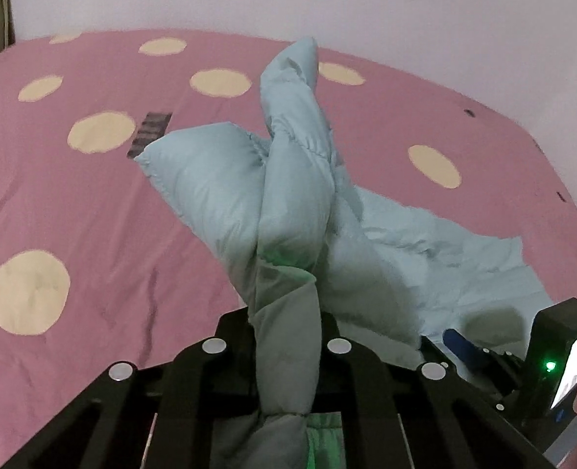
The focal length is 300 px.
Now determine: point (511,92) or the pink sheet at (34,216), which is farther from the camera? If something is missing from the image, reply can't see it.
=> point (511,92)
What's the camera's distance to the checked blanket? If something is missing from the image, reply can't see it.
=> can't see it
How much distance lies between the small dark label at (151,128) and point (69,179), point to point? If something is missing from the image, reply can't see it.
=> 142 millimeters
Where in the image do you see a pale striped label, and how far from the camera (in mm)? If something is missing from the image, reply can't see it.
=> can't see it
